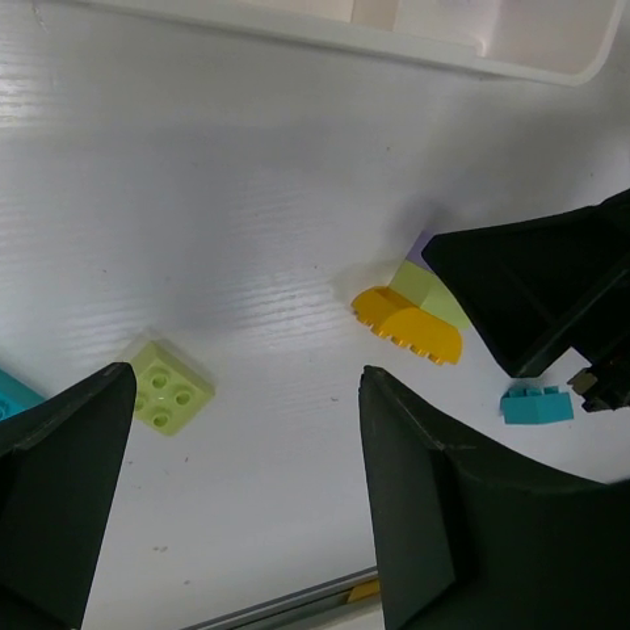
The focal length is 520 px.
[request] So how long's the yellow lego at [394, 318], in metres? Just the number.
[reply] 0.068
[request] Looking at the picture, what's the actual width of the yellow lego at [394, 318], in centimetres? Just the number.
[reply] 2.2
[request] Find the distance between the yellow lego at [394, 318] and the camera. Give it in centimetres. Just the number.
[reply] 26.7
